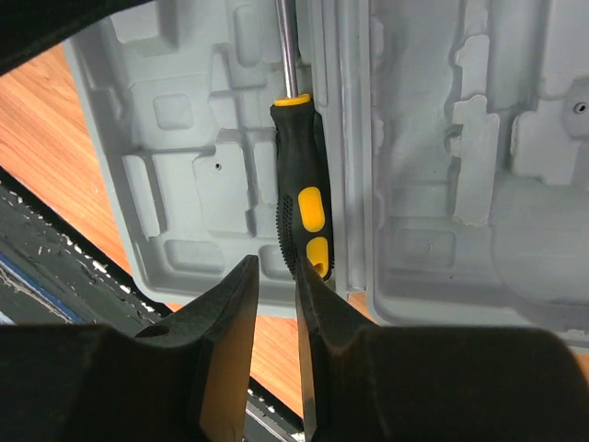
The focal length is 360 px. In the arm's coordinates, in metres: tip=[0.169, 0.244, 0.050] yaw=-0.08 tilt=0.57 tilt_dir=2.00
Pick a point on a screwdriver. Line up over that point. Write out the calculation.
Screwdriver: pixel (304, 211)
Going straight down, the gripper lands at: (283, 255)
Gap right in the picture ≈ 0.009 m
Gap up in the picture ≈ 0.022 m
Picture right, in the arm's axes = (cos(yaw), sin(yaw)) = (cos(-0.08), sin(-0.08)) = (0.997, -0.080)
Picture up, in the arm's axes = (-sin(yaw), cos(yaw)) = (0.080, 0.997)
Move = gap right × picture right + gap up × picture up = 0.009 × (0.997, -0.080) + 0.022 × (0.080, 0.997) = (0.011, 0.021) m
Goal = tip + move = (0.169, 0.244) + (0.011, 0.021) = (0.180, 0.265) m
Distance to move = √(0.011² + 0.021²) = 0.024 m
Lined up to begin with (within 0.02 m)? 0.024 ≥ 0.02, so no
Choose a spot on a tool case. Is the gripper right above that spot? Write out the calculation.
Tool case: pixel (453, 101)
Going straight down, the gripper lands at: (283, 255)
Gap right in the picture ≈ 0.060 m
Gap up in the picture ≈ 0.065 m
Picture right, in the arm's axes = (cos(yaw), sin(yaw)) = (cos(-0.08), sin(-0.08)) = (0.997, -0.080)
Picture up, in the arm's axes = (-sin(yaw), cos(yaw)) = (0.080, 0.997)
Move = gap right × picture right + gap up × picture up = 0.060 × (0.997, -0.080) + 0.065 × (0.080, 0.997) = (0.065, 0.060) m
Goal = tip + move = (0.169, 0.244) + (0.065, 0.060) = (0.234, 0.304) m
Distance to move = √(0.065² + 0.060²) = 0.088 m
Lined up (within 0.02 m)? 0.088 ≥ 0.02, so no
